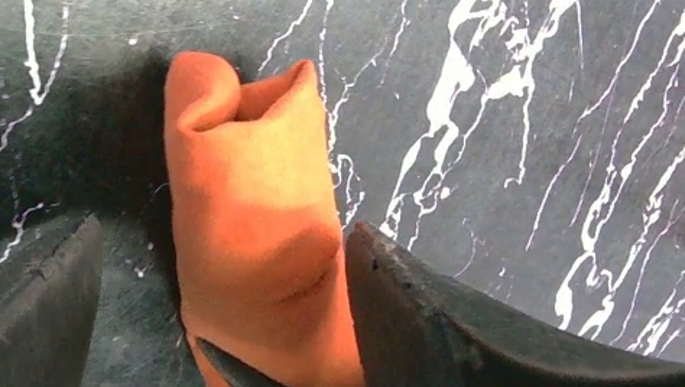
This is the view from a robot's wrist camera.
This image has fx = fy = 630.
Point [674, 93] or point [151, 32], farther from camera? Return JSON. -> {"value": "point [674, 93]"}
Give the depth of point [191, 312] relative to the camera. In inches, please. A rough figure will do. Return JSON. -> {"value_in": 6}
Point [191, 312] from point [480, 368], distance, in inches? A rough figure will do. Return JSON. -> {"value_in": 4}
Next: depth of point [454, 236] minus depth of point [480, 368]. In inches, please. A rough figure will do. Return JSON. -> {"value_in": 7}
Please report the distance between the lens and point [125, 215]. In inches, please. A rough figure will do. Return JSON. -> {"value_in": 6}
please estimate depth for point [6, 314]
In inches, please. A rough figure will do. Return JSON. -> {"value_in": 3}
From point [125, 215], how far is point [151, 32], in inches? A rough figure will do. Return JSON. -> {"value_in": 2}
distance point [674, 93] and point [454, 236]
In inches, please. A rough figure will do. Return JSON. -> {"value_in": 6}
